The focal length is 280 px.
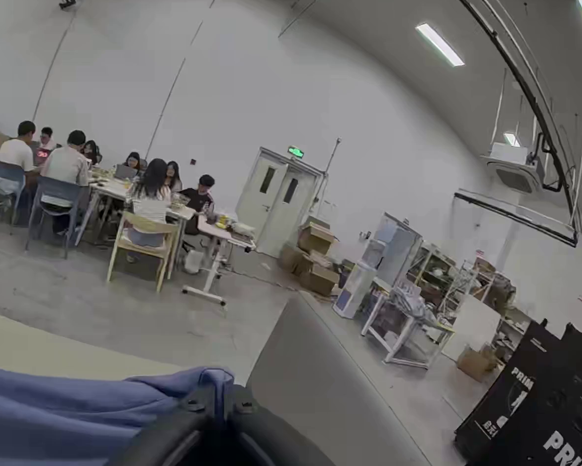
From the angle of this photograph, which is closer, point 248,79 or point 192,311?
point 192,311

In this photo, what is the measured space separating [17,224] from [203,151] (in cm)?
362.6

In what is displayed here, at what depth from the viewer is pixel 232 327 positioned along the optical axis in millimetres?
2620

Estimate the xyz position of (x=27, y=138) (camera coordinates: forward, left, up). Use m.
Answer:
(2.020, 2.729, 1.193)

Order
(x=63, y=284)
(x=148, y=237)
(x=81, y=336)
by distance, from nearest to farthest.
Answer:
1. (x=81, y=336)
2. (x=63, y=284)
3. (x=148, y=237)

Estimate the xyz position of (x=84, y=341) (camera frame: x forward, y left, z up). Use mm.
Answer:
(1404, 1344, -700)

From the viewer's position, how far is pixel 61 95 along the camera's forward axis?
3.751 m

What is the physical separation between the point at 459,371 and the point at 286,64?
7.393m

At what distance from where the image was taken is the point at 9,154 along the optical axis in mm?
1833

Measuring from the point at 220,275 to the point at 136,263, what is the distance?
1.237 meters

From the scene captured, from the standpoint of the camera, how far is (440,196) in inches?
317.80

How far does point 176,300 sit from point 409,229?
706.9 centimetres

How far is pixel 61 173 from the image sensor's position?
203.8 centimetres

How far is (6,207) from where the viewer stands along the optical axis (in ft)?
7.434

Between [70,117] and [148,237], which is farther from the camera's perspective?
[70,117]

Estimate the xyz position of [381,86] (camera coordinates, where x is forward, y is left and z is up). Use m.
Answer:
(6.388, -2.420, 3.634)

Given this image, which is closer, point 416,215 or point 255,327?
point 255,327

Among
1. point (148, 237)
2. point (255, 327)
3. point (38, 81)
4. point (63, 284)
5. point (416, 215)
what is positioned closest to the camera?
point (63, 284)

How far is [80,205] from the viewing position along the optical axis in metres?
2.398

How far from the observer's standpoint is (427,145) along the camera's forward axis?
7.379 meters

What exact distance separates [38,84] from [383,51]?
289.57 inches

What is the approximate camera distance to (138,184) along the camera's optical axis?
7.359 feet

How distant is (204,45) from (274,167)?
9.623 ft
